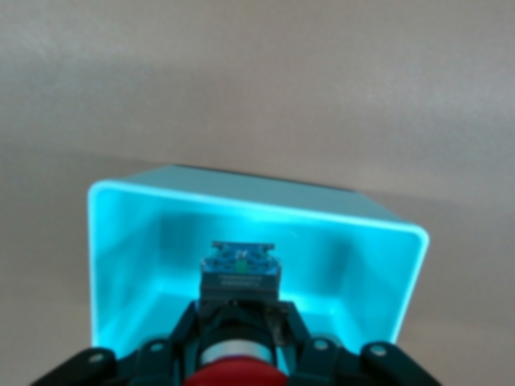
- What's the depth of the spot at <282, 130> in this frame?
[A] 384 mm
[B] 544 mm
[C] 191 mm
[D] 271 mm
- [C]
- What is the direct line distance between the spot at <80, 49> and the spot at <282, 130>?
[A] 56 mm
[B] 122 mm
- [B]
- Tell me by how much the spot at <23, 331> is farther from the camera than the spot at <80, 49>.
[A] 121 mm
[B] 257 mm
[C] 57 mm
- [C]
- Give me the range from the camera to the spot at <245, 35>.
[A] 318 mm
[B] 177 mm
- [B]
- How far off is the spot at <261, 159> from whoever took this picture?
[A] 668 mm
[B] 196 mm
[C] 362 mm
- [B]
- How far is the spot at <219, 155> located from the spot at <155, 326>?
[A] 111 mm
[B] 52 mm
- [A]
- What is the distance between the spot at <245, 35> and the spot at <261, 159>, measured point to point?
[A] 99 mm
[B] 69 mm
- [B]
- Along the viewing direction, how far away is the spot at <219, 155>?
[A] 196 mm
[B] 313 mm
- [A]
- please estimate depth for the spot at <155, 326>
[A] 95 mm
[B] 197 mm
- [B]
